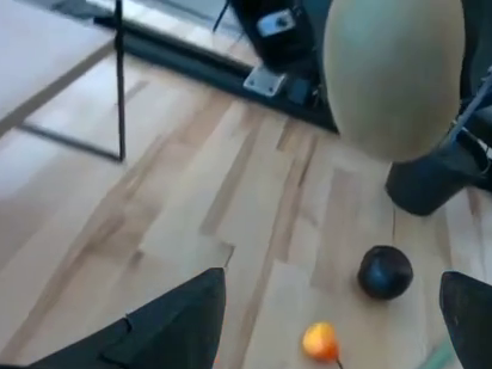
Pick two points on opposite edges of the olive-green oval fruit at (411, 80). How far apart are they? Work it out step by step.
Real size ≈ 4.4 cm
Endpoints: (326, 80), (459, 80)
Size in pixels = 459 - 326 = 133 px
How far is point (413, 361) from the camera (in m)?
0.382
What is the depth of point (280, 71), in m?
0.240
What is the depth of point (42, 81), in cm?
27.3
